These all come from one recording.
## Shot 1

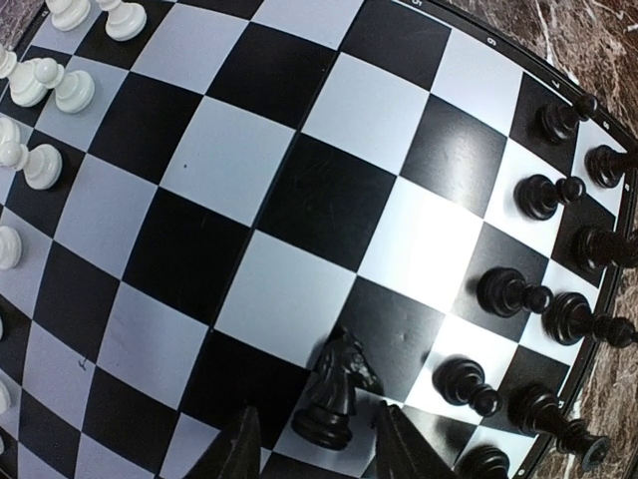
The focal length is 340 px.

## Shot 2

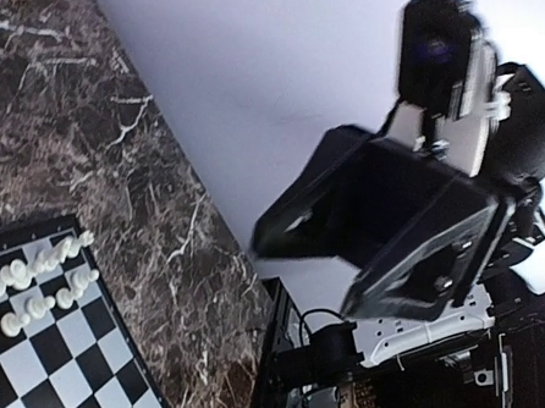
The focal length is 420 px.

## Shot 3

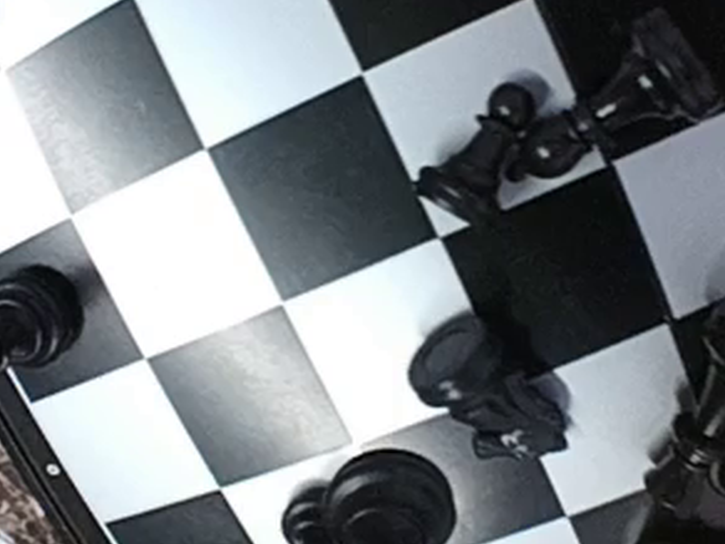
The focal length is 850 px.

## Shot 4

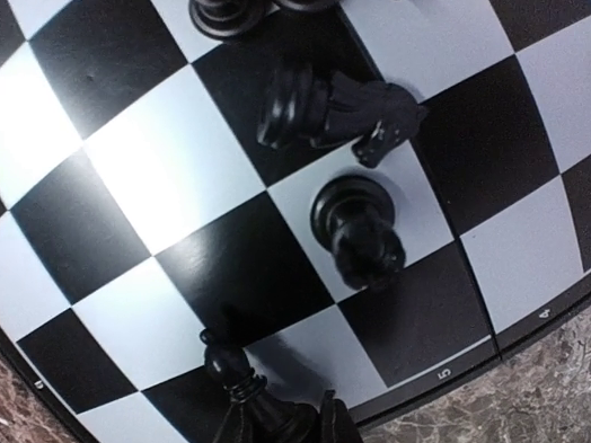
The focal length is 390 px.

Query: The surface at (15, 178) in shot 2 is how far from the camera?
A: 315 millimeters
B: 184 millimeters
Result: A: 315 millimeters
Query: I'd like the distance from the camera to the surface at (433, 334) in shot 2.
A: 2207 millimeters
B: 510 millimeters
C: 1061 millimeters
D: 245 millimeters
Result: B: 510 millimeters
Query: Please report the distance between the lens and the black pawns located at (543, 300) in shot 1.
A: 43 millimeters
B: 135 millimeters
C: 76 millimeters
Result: C: 76 millimeters
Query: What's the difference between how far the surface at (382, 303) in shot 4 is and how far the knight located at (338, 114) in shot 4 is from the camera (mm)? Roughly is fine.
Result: 24 millimeters
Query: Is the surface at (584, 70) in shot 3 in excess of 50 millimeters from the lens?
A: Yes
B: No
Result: A: Yes
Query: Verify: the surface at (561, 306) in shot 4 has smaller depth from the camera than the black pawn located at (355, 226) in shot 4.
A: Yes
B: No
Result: B: No
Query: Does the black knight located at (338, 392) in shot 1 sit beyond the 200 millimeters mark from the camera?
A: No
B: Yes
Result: A: No
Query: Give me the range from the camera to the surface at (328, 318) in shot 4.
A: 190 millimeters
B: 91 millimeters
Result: B: 91 millimeters
